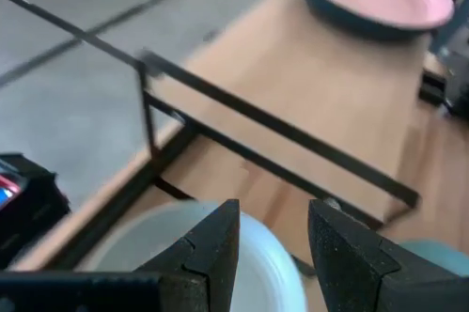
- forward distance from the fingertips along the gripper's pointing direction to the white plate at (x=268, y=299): 13.2 centimetres.
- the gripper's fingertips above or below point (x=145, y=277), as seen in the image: Above.
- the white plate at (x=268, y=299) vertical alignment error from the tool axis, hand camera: Down: 17.0 centimetres.
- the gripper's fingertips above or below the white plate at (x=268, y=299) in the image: Above.
